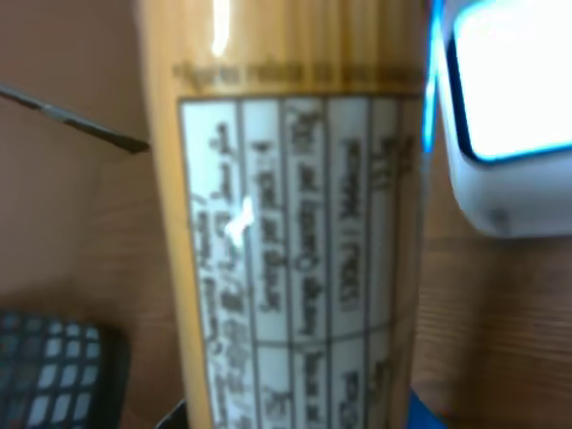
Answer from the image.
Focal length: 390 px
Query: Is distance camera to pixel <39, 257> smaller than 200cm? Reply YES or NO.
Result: YES
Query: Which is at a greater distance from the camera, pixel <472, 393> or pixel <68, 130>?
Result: Pixel <68, 130>, by depth.
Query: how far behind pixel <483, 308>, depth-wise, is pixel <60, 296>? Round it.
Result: Just about 54cm.
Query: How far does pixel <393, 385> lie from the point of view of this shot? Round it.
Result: Around 6cm.
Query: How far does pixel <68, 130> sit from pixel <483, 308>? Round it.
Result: My estimate is 86cm.
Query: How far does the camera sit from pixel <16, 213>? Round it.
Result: Close to 76cm.
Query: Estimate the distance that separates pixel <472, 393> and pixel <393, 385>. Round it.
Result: Estimated: 21cm.
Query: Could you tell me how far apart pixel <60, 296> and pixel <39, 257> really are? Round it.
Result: The distance is about 9cm.
